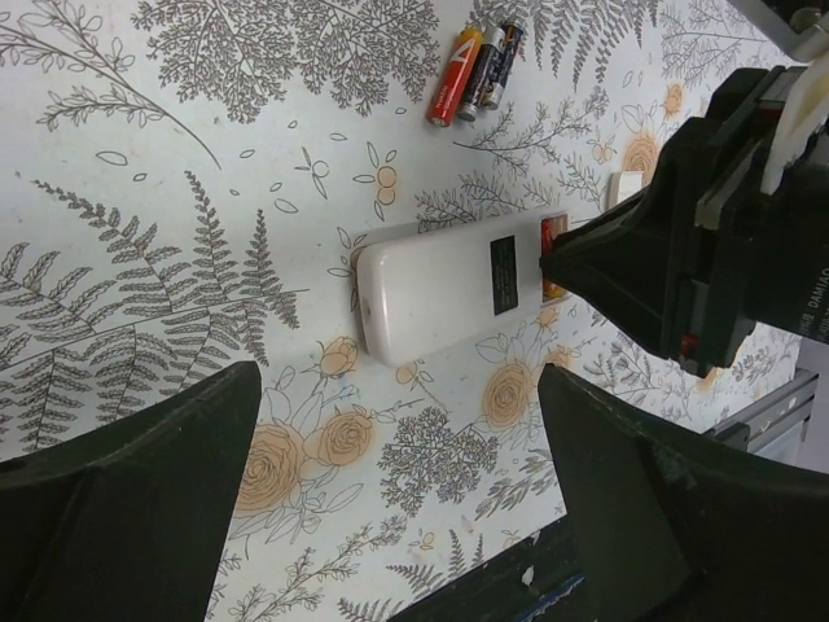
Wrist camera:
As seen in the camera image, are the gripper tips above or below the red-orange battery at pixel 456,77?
Below

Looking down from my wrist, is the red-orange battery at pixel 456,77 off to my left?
No

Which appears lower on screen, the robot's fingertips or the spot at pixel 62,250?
The robot's fingertips

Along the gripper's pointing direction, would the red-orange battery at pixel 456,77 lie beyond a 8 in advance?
No

